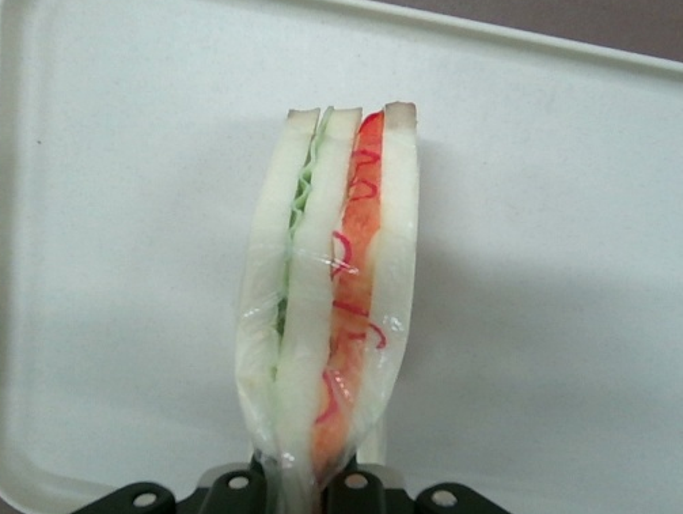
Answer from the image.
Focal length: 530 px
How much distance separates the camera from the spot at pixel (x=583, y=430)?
Roughly 24.2 cm
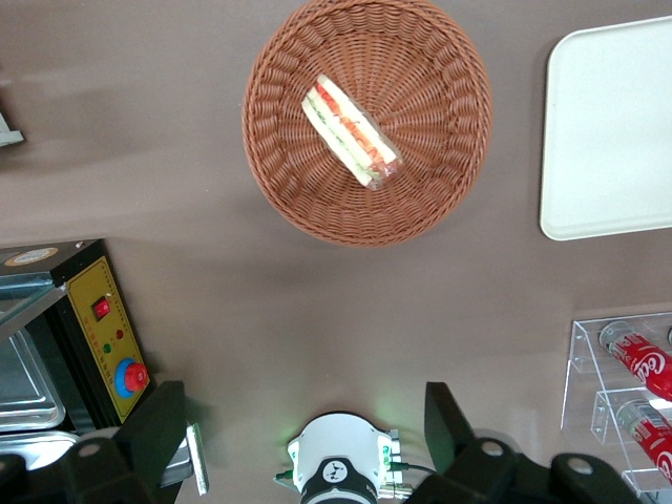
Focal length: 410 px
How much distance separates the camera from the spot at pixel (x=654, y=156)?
Roughly 53.6 cm
